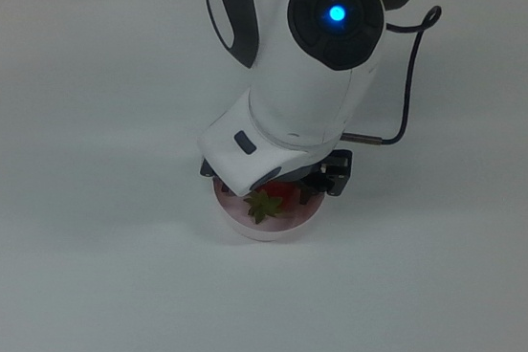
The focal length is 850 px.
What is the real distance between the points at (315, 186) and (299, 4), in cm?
30.1
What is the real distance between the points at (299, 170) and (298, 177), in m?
0.015
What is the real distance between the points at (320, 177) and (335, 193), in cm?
2.3
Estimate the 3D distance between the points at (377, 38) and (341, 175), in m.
0.243
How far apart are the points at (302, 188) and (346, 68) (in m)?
0.273
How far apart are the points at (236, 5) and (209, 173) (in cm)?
25.1
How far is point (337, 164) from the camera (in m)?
0.822
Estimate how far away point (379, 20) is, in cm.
59.1
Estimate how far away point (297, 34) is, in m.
0.585
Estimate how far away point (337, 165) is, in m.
0.822
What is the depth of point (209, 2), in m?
0.695
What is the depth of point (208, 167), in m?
0.852
